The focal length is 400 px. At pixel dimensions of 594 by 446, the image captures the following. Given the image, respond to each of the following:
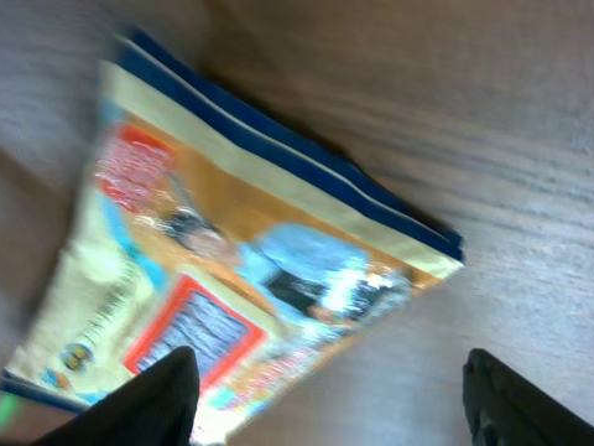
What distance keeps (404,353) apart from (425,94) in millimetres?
138

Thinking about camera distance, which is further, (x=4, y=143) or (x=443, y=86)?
(x=4, y=143)

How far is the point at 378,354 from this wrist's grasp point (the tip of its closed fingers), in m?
0.129

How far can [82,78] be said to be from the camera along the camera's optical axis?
0.146 m

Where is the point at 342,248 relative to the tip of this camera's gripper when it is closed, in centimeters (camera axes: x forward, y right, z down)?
(4.3, 0.8, -2.6)

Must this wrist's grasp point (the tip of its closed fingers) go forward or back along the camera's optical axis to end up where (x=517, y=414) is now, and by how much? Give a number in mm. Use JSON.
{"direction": "back", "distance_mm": 29}

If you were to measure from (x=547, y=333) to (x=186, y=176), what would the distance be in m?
0.179

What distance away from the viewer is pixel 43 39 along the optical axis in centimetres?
14.0

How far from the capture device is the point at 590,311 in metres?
0.172

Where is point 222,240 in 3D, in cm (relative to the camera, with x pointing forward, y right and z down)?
(14.5, -2.6, 0.6)

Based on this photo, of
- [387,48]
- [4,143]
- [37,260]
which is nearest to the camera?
[387,48]

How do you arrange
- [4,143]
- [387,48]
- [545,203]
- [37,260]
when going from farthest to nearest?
1. [37,260]
2. [4,143]
3. [545,203]
4. [387,48]

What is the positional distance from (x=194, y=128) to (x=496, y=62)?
9.7 centimetres

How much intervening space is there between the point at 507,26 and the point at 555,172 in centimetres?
5.6

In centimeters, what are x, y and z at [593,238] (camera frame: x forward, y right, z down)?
(15.0, 11.8, 0.6)

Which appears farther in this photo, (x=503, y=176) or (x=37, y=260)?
(x=37, y=260)

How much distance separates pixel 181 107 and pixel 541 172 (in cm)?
12.6

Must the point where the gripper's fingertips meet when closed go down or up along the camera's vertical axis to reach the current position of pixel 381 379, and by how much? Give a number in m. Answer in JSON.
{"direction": "down", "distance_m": 0.055}

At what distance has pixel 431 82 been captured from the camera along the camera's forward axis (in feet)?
0.416

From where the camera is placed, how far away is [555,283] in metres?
0.166

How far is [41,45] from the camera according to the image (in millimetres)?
142

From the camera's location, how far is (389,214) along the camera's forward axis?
14.6 centimetres

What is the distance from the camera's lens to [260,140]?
0.445ft

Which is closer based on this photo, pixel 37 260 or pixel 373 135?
pixel 373 135

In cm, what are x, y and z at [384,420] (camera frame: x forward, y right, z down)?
(25.2, 5.6, 12.6)

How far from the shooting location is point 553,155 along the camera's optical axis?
0.438 feet

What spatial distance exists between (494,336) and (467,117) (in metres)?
0.117
